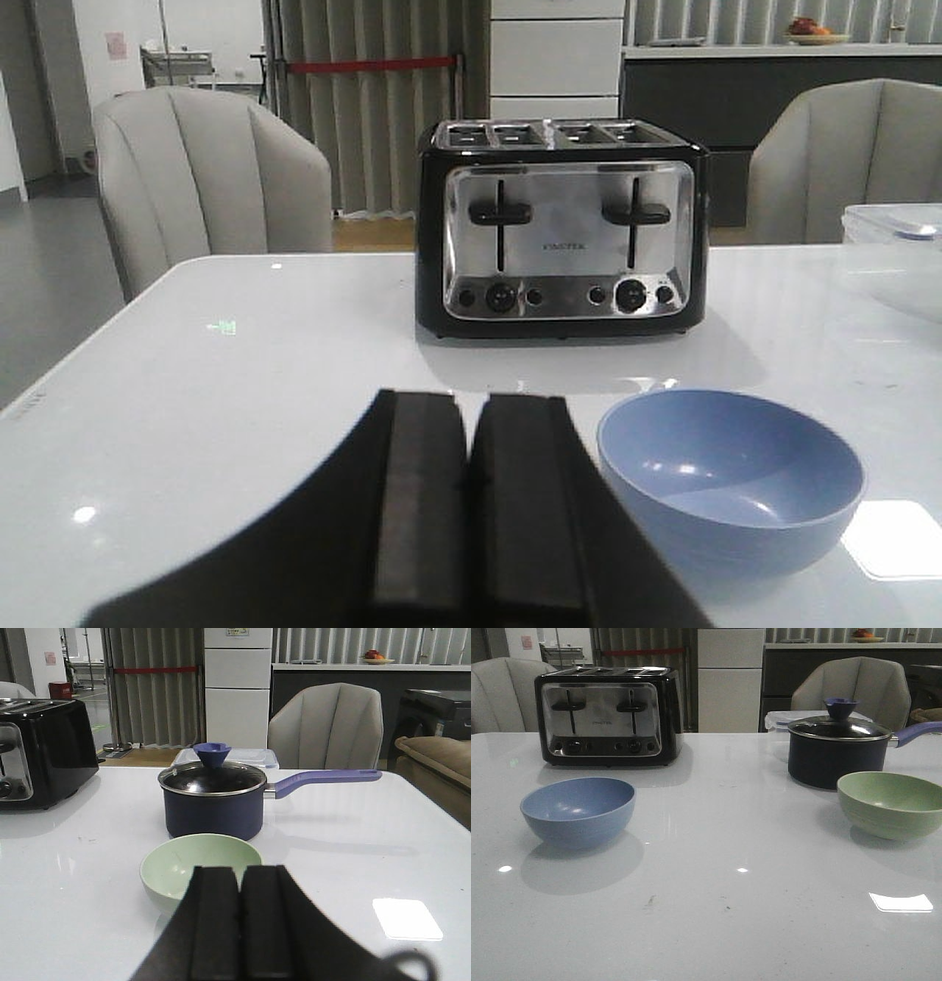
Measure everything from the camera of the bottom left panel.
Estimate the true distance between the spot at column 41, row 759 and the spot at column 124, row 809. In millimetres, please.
My estimate is 168 millimetres.

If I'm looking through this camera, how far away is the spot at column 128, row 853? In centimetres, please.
I'd estimate 54.2 centimetres.

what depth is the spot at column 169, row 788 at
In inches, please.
Maybe 19.9 inches.

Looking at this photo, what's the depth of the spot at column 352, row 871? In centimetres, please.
Estimated at 47.2 centimetres.

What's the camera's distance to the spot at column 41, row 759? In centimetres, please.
Around 60.5 centimetres.

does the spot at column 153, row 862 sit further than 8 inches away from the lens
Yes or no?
Yes.

